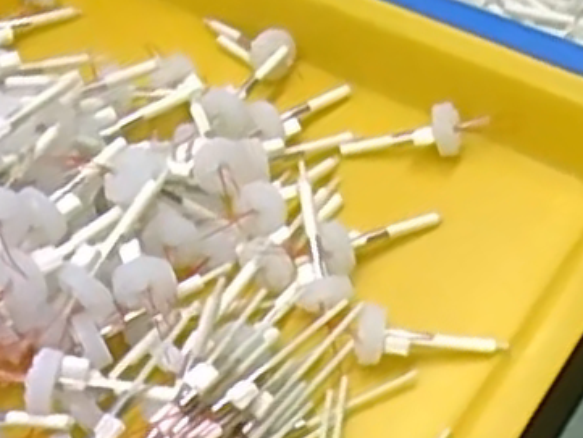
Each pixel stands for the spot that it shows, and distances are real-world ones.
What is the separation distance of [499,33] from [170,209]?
148 millimetres

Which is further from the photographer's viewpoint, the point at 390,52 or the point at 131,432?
the point at 390,52

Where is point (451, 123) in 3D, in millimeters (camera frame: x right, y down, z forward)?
(62, -37, 401)

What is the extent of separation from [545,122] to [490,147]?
2.4 cm

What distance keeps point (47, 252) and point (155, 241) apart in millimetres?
45

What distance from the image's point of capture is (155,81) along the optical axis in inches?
17.25

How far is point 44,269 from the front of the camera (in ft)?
1.101

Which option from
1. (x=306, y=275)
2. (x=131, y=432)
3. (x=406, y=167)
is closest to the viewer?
(x=131, y=432)

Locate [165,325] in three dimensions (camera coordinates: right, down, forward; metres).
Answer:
(-0.043, 0.036, 0.353)

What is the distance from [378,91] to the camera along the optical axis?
431 mm

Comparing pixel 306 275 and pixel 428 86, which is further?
pixel 428 86

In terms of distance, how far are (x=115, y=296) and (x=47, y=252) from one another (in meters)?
0.026

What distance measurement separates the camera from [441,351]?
1.163 ft

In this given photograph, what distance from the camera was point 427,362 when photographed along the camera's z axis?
35.6 cm

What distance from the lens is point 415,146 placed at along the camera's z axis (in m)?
0.408

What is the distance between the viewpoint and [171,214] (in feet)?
1.222

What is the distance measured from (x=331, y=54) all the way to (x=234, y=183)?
3.66 inches

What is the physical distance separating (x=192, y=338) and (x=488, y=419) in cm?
10.4

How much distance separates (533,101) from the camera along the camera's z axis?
0.392 meters

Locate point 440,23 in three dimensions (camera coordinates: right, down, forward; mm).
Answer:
(59, -78, 414)

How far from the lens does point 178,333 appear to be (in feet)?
1.166

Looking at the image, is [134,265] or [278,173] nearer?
[134,265]

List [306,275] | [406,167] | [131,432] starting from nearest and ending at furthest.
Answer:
[131,432]
[306,275]
[406,167]
